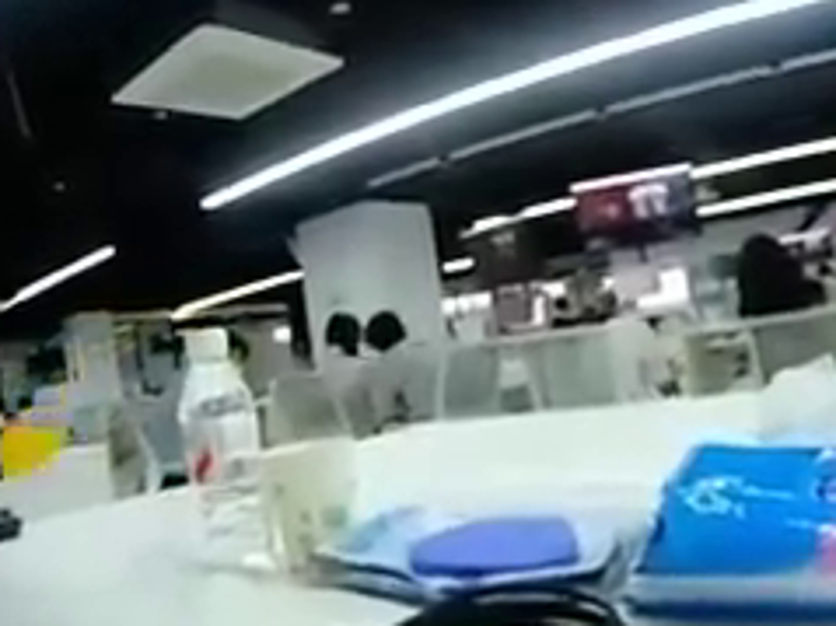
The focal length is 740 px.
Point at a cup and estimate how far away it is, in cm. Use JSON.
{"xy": [306, 477], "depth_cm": 51.8}
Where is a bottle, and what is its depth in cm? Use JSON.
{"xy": [222, 424], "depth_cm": 55.1}
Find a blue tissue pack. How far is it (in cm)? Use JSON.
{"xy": [771, 536], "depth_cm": 29.9}
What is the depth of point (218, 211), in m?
5.235
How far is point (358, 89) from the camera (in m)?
4.435
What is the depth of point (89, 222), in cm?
511.5
